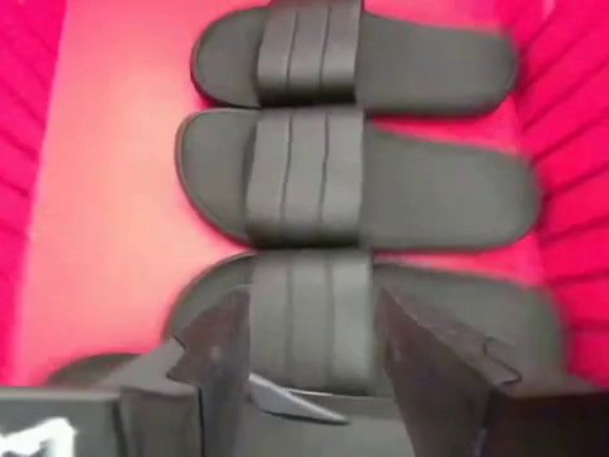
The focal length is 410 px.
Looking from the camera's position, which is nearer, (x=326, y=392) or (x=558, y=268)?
(x=326, y=392)

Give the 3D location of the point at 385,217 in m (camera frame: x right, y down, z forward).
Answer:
(0.056, -0.007, 0.295)

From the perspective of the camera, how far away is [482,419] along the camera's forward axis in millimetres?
63

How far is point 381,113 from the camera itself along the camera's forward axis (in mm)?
326

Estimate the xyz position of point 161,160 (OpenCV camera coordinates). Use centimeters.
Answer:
(-11.5, -5.5, 32.2)

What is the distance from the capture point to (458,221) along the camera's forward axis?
0.301m

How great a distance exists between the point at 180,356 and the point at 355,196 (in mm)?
209

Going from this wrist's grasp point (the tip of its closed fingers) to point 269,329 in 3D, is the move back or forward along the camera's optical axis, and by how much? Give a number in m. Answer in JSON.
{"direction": "forward", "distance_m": 0.137}

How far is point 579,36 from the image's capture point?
283mm

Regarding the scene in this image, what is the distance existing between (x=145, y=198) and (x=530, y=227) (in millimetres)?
287

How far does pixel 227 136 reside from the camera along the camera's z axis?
0.308 meters

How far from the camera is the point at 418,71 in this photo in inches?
13.00

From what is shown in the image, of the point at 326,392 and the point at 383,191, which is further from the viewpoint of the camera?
the point at 383,191

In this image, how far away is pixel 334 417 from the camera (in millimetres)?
204

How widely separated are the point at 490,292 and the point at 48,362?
309 mm

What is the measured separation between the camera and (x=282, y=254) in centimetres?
26.6

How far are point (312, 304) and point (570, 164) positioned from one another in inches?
7.71

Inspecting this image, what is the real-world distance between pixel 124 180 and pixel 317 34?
0.598 feet

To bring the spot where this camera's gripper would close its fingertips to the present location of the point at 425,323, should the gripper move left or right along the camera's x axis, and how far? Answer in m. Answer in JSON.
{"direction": "right", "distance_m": 0.021}

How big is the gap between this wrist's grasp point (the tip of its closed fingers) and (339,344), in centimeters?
14.0

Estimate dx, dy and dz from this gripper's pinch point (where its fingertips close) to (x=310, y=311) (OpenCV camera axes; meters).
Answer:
(0.001, 0.030, 0.138)

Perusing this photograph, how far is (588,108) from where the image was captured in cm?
27.2

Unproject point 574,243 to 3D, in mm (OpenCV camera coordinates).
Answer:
(174, 10, 278)

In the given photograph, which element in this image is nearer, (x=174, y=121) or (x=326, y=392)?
(x=326, y=392)

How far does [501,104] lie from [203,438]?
0.352 metres
